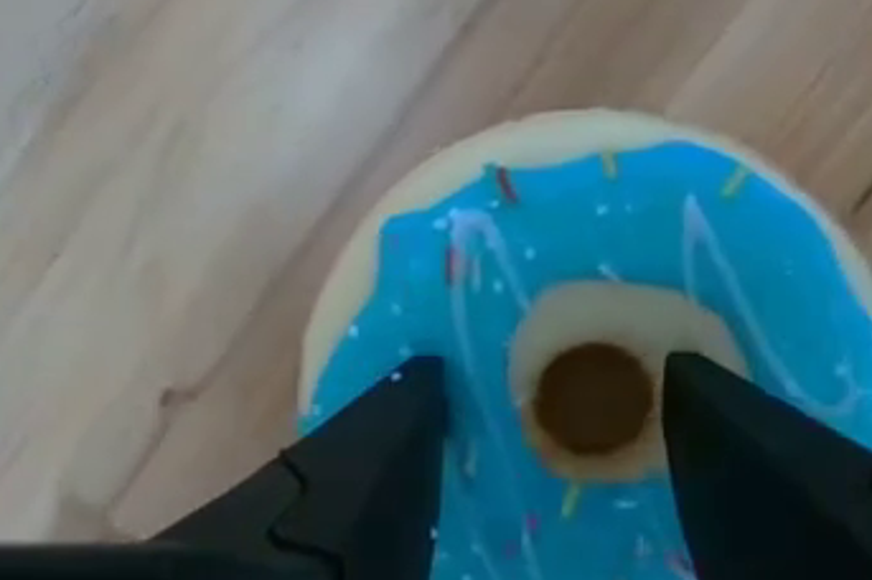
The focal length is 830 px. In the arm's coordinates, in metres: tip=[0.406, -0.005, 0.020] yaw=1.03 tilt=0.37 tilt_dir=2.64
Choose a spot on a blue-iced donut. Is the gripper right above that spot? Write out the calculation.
Blue-iced donut: at (613, 276)
Going straight down, the gripper lands at: (563, 397)
Gap right in the image ≈ 0.005 m
Gap up in the image ≈ 0.016 m
Image right, in the arm's axes = (cos(yaw), sin(yaw)) = (cos(1.03), sin(1.03)) = (0.515, 0.857)
Image up, in the arm's axes = (-sin(yaw), cos(yaw)) = (-0.857, 0.515)
Move = gap right × image right + gap up × image up = 0.005 × (0.515, 0.857) + 0.016 × (-0.857, 0.515) = (-0.011, 0.013) m
Goal = tip + move = (0.406, -0.005) + (-0.011, 0.013) = (0.395, 0.008) m
Length of the move = √((-0.011)² + 0.013²) = 0.017 m
Lined up (within 0.02 m)? 0.017 < 0.02, so yes
